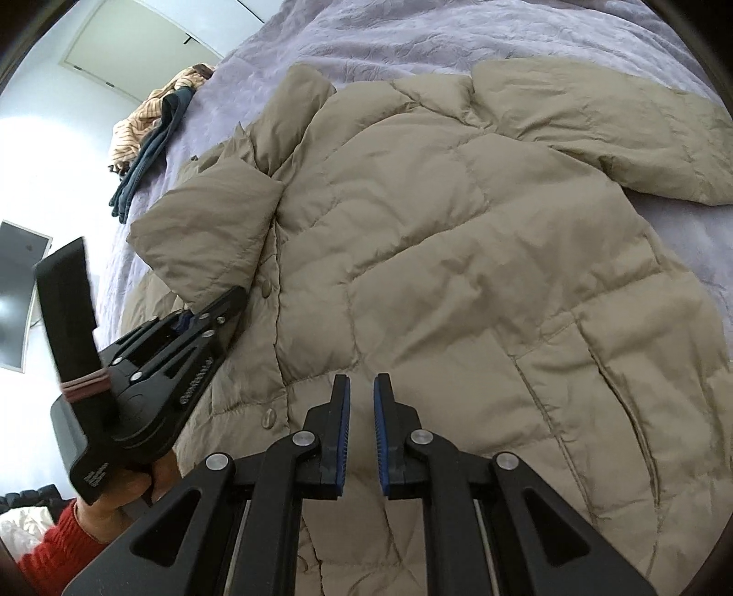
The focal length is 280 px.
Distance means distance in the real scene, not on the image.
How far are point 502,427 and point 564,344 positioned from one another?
49 mm

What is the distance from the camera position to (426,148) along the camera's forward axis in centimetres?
17.3

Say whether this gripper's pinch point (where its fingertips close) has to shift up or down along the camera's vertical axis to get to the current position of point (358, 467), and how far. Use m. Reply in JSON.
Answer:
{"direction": "down", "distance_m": 0.046}

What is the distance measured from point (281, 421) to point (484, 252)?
0.526ft

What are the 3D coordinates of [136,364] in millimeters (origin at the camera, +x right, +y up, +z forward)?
(-147, -34, 143)

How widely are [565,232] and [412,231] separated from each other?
9.1 cm

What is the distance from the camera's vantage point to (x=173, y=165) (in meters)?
0.509

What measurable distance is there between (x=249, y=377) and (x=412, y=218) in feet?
0.525

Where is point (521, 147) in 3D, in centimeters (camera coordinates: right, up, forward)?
(10.4, 10.5, 13.5)

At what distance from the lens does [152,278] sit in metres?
0.294

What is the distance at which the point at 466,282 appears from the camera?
0.140m

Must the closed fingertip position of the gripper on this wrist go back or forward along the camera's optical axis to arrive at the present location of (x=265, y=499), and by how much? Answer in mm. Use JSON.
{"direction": "back", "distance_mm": 77}

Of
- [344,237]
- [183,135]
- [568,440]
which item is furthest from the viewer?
[183,135]

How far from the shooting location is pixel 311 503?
0.139 m

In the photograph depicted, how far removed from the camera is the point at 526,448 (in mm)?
101

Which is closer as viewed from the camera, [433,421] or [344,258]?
[433,421]

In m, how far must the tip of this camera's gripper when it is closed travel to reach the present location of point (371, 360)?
0.030

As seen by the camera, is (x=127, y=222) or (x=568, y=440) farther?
(x=127, y=222)

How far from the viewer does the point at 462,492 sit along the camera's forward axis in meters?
0.052

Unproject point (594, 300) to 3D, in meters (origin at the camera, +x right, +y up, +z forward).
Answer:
(0.119, 0.007, 0.105)

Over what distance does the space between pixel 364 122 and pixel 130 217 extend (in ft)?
2.401

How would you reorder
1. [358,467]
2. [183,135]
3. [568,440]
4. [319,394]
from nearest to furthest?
[568,440], [358,467], [319,394], [183,135]

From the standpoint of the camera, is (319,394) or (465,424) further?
(319,394)

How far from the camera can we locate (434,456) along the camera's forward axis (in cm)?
6.6

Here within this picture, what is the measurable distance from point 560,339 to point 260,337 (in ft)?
0.639

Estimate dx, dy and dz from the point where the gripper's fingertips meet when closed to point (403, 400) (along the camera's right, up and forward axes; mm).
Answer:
(22, -8, 10)

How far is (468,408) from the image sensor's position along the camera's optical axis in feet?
0.400
